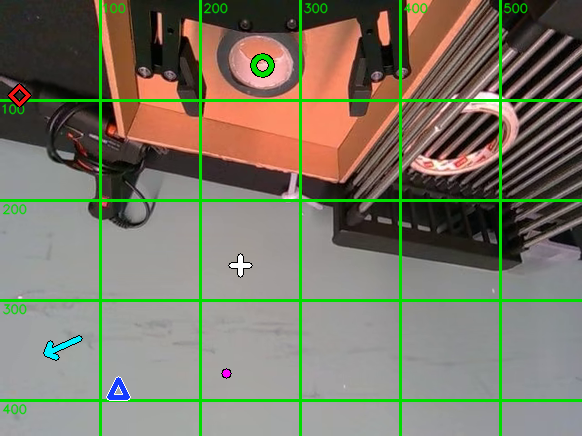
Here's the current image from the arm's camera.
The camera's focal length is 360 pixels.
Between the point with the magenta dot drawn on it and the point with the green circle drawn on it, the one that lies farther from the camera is the point with the magenta dot drawn on it.
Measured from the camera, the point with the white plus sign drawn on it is 38.8 centimeters away.
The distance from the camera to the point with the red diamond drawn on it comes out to 30.6 centimeters.
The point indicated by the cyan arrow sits 29.8 centimeters from the camera.
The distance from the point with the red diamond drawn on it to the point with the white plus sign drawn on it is 25.4 centimeters.
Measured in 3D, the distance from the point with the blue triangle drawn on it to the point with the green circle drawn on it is 29.1 centimeters.
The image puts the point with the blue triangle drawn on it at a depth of 30.2 centimeters.
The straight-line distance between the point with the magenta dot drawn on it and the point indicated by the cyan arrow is 15.3 centimeters.
